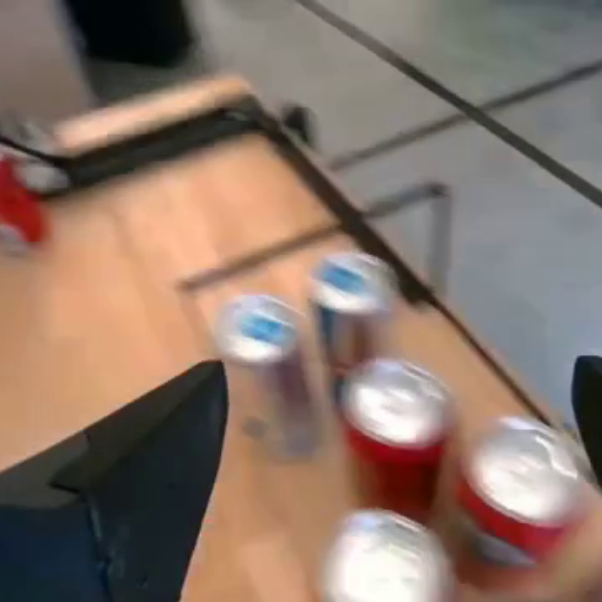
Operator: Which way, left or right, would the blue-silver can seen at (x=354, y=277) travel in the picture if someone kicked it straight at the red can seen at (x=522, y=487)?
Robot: right
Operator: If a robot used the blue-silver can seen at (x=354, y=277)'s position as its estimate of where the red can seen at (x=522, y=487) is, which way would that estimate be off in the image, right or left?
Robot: left
